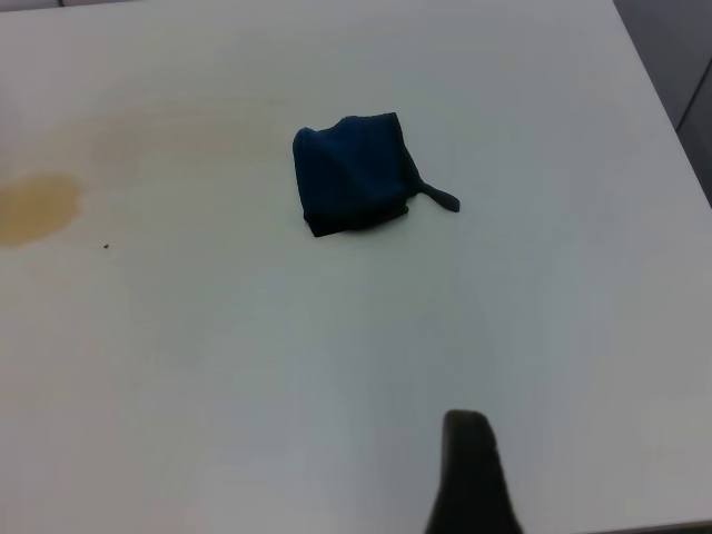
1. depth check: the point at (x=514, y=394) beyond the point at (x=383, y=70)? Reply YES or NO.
NO
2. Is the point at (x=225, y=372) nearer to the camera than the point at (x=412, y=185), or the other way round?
The point at (x=225, y=372)
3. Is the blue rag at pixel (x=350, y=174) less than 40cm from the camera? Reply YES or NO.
NO
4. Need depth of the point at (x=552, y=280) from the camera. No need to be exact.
55cm
